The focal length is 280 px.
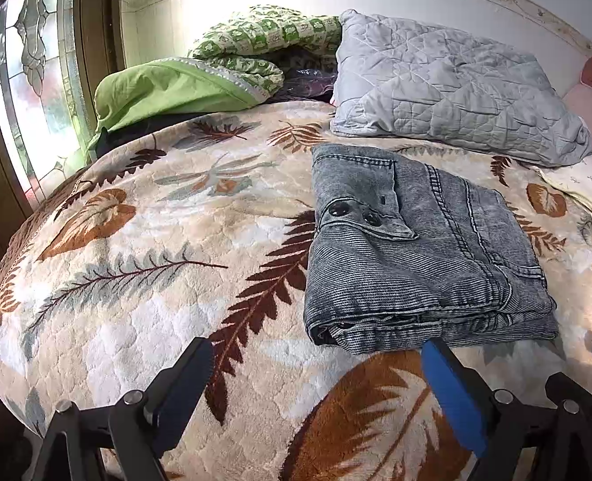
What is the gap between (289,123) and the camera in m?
0.528

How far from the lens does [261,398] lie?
0.148m

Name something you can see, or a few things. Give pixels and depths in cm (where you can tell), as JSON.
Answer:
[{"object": "bed", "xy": [148, 297], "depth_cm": 20.5}, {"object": "pants", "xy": [424, 261], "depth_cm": 16.4}, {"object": "cream cloth", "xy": [580, 181]}, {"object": "green pillow", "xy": [161, 92], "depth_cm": 46.4}, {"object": "grey quilted pillow", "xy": [451, 88], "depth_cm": 41.4}, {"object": "green-and-white patterned cover", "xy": [264, 39], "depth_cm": 50.0}]

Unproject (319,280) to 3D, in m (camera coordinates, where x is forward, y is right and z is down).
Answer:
(0.158, 0.014, 0.023)

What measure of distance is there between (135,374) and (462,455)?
230mm

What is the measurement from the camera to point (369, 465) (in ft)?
0.380

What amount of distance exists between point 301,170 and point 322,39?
0.453 metres

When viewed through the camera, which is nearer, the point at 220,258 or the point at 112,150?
the point at 220,258

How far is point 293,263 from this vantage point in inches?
9.18

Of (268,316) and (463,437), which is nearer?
(463,437)

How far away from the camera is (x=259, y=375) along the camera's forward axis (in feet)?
0.522

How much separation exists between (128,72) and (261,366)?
604 mm

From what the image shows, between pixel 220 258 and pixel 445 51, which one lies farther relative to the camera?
pixel 445 51

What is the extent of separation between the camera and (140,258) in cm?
24.1

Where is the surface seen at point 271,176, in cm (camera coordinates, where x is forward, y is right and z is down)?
(35.6, -3.3, -8.5)

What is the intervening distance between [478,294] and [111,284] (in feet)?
0.979

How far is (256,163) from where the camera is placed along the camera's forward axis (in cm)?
38.4

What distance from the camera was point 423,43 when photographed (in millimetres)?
462
